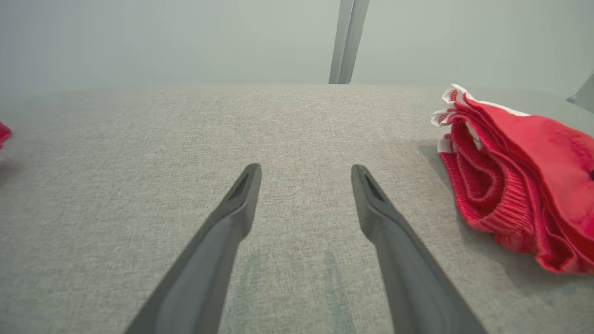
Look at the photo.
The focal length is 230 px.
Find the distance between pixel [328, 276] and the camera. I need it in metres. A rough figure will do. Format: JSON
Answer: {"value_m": 0.14}
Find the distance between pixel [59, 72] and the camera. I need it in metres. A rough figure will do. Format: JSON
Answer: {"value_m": 0.53}
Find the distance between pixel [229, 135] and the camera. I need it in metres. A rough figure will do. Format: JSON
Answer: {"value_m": 0.23}
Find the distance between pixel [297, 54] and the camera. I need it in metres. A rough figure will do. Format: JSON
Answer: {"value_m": 0.61}
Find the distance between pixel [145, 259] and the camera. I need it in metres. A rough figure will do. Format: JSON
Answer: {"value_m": 0.13}
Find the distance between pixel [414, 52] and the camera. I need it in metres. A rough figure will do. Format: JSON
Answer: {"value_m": 0.66}
